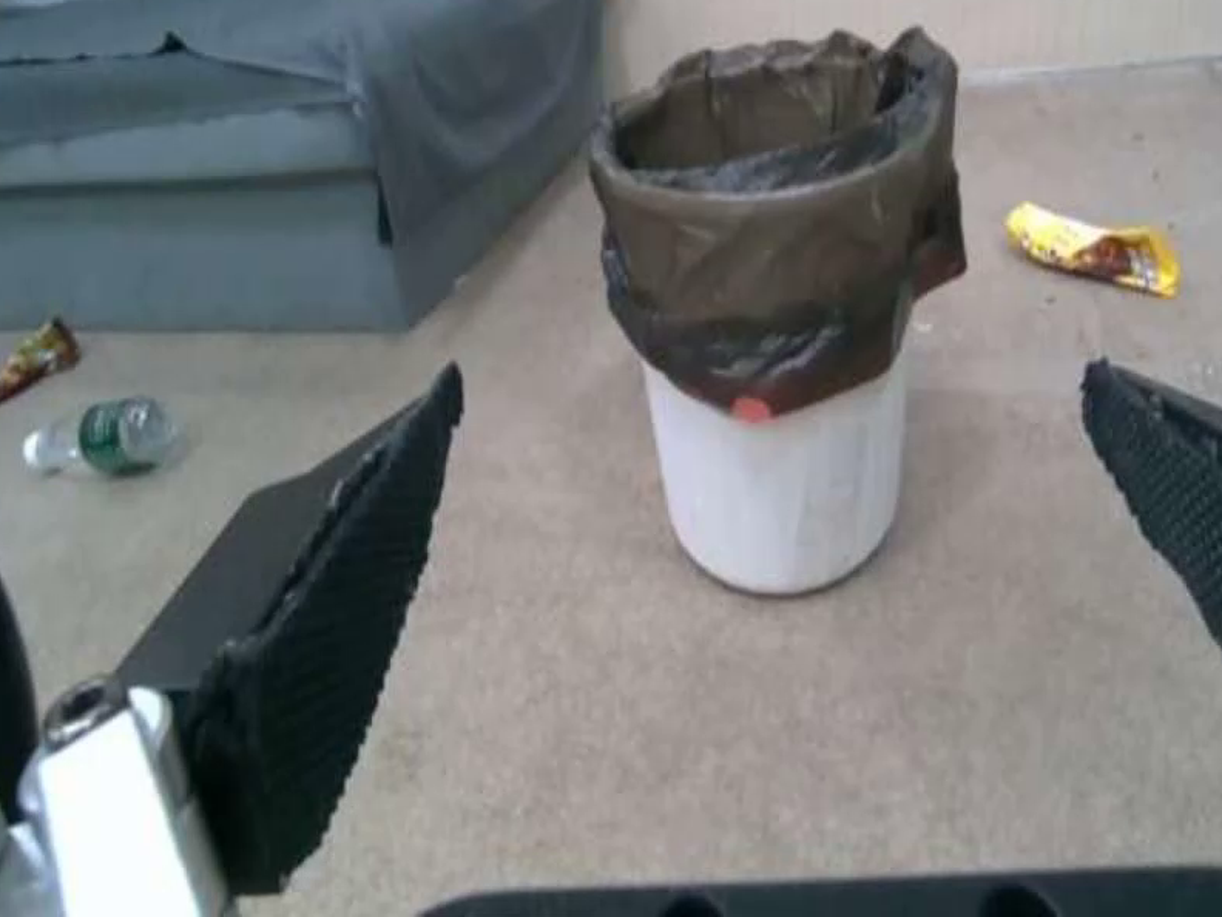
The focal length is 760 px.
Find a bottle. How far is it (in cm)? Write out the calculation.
Location: (121, 436)
Edge pixels: (23, 453), (177, 428)
Apparent size = sqrt((177 - 23)^2 + (453 - 428)^2) = 156 px
True size: about 18.1 cm
Distance = focal length * true size / apparent size = 760 * 18.1 / 156 = 88.2 cm
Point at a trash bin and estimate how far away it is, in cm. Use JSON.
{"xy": [775, 186], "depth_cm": 44.8}
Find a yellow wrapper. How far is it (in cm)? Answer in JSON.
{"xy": [1134, 258], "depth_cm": 86.9}
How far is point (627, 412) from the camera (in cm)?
79.5
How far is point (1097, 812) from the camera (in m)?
0.42
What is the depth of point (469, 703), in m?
0.54
